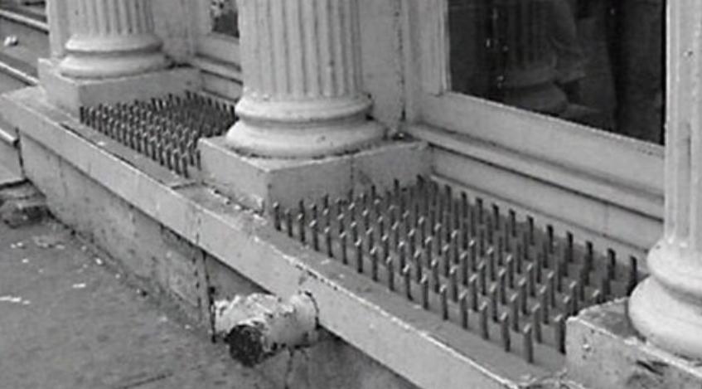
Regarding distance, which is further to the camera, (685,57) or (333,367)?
(333,367)

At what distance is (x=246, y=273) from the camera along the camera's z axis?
15.9 feet

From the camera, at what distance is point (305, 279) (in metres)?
4.41

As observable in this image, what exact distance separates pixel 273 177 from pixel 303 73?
0.44 metres

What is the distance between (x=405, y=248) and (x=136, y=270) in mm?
2162

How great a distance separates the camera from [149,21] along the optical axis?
275 inches

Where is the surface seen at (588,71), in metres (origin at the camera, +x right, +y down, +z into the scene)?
(0.88, -0.45, 4.75)

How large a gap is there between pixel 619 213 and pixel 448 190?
92cm

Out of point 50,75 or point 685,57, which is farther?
point 50,75

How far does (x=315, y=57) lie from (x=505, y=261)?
4.27 ft

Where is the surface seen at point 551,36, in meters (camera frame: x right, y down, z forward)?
(0.76, -0.60, 4.88)

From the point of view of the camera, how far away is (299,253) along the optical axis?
179 inches

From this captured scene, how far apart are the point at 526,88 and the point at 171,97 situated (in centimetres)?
254

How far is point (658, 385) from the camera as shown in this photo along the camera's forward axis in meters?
3.05

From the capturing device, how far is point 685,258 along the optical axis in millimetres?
3070

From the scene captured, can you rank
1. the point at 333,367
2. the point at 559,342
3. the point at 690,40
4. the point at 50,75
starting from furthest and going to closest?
the point at 50,75
the point at 333,367
the point at 559,342
the point at 690,40

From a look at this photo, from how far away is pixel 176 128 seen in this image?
243 inches

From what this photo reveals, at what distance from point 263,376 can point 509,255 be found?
48.5 inches

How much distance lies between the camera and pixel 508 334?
11.9 ft

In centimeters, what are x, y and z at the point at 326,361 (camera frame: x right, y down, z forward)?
(-8, 58, 448)

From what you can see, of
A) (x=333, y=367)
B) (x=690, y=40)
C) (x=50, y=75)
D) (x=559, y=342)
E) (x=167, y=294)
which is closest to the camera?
(x=690, y=40)

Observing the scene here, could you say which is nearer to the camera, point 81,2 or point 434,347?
point 434,347

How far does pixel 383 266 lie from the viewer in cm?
431
